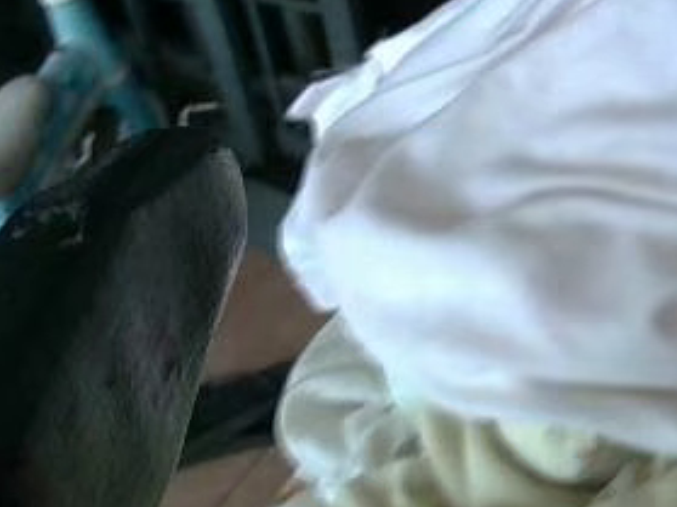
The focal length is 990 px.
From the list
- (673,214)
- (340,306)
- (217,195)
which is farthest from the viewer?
(340,306)

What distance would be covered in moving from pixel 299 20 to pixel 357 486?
100.4cm

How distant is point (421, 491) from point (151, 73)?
1.200 m

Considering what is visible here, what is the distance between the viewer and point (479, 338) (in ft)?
0.817

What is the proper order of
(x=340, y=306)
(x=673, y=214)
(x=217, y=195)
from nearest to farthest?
(x=217, y=195)
(x=673, y=214)
(x=340, y=306)

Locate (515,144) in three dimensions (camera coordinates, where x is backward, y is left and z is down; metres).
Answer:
(-0.273, -0.050, -0.030)

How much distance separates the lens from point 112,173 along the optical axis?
0.290ft

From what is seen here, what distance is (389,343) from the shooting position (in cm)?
27.4

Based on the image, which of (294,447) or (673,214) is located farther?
(294,447)

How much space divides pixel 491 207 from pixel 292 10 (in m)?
0.993

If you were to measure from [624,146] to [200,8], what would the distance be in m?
1.064

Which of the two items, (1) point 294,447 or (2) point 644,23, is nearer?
(2) point 644,23

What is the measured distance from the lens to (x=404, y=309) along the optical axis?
26.9cm

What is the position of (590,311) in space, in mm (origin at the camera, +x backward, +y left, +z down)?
(-236, -61, 14)

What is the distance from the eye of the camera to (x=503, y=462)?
0.243m

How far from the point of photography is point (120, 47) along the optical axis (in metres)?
1.380

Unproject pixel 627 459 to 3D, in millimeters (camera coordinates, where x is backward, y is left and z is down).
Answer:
(-232, -68, 48)

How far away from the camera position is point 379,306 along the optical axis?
0.277 m

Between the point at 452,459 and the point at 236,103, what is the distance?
1115 mm

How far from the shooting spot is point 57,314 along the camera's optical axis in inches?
2.82

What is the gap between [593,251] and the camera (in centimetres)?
24.3

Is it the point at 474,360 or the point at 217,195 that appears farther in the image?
the point at 474,360
